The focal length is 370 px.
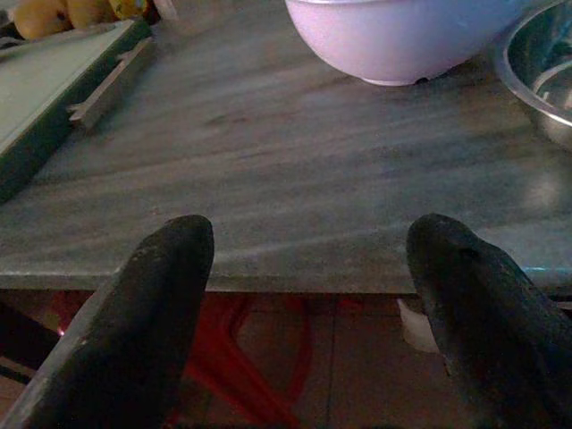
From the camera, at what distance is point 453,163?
171 mm

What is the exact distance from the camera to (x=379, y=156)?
187 millimetres

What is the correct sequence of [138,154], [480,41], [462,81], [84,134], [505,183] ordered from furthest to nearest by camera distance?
[84,134] > [138,154] > [462,81] > [480,41] > [505,183]

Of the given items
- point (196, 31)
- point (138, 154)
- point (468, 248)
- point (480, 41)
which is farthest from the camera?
point (196, 31)

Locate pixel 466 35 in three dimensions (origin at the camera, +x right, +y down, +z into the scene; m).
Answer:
(0.086, -0.087, 0.176)

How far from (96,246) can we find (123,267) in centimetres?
14.5

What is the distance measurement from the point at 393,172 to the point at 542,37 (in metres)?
0.101

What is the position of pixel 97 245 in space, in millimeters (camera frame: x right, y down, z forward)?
(-104, 17, 196)

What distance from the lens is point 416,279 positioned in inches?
3.68

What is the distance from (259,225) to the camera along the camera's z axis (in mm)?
177

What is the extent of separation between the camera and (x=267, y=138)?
22.3cm

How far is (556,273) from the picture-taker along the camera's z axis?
0.420 feet

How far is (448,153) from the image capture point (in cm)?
17.6

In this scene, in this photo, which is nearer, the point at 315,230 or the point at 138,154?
the point at 315,230

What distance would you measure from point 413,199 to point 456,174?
2.4cm

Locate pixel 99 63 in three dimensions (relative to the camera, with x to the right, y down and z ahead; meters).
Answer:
(-0.178, -0.141, 0.338)

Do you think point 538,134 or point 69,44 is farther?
point 69,44

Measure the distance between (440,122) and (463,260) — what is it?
13.7 centimetres

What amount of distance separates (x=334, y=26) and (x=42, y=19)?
0.445 meters

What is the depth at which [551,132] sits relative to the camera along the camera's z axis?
0.457ft

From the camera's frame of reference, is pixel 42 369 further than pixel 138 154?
No

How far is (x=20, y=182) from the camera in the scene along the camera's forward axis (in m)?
0.248

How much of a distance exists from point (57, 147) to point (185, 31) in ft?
0.625
